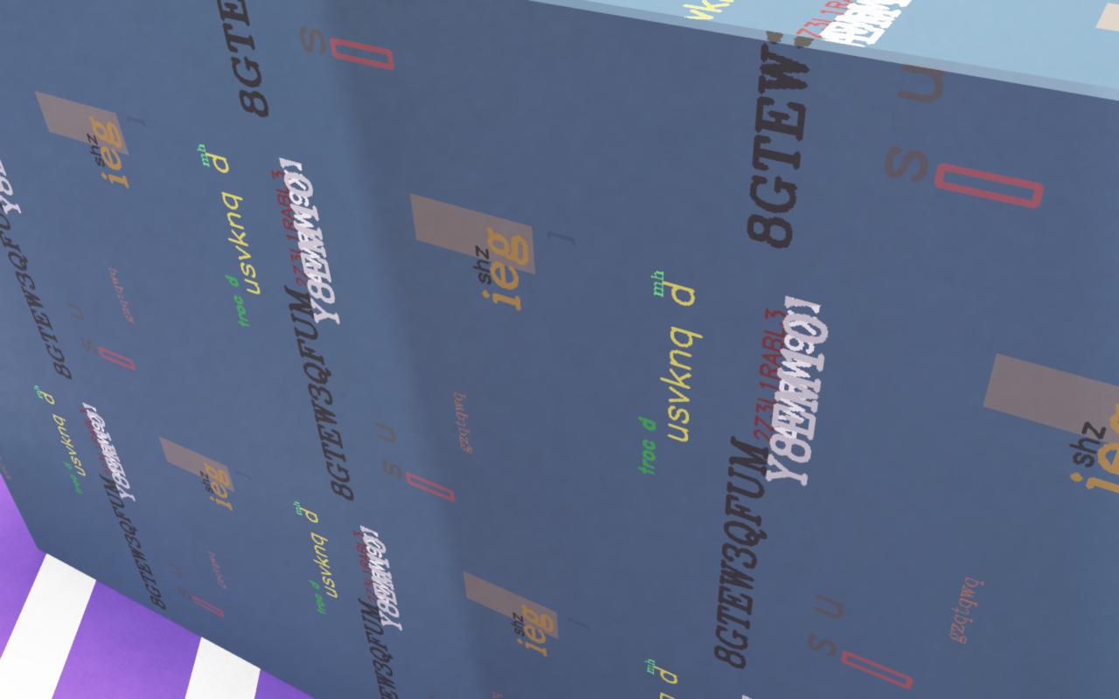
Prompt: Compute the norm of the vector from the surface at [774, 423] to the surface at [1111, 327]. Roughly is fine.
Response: About 46 mm apart.

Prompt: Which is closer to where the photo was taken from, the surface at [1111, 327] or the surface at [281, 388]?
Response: That would be the surface at [1111, 327].

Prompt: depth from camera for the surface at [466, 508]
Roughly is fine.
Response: It's about 198 mm away.

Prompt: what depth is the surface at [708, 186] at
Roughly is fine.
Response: It's about 132 mm away.

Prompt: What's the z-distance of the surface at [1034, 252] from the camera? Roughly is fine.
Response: The camera is 115 mm from the surface at [1034, 252].

